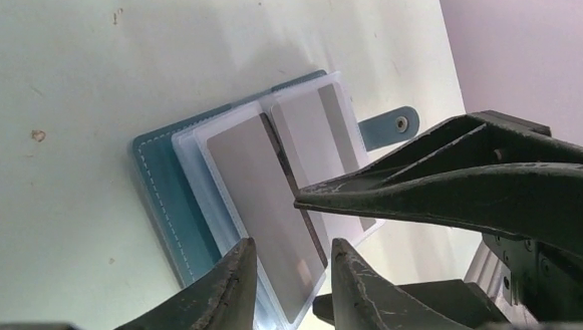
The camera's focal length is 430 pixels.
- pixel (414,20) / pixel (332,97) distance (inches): 10.3
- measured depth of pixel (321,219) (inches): 8.8
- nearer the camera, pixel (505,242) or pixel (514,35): pixel (505,242)
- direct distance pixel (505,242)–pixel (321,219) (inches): 3.5
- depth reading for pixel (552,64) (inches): 21.9
